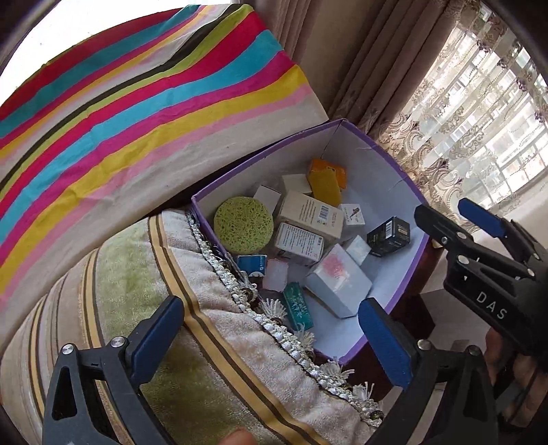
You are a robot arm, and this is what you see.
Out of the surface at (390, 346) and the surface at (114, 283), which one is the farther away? the surface at (114, 283)
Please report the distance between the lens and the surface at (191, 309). Looks like 113 millimeters.
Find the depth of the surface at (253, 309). Its depth is about 157 millimeters.
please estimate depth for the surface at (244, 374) Approximately 88 millimeters.
